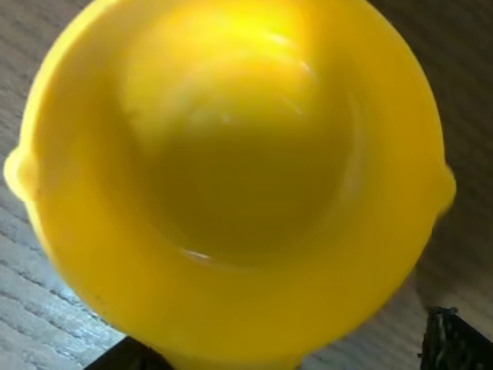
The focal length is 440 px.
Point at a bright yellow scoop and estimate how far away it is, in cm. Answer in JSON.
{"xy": [234, 144], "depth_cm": 9.2}
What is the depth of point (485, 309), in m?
0.110
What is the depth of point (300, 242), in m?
0.094
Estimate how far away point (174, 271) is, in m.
0.088
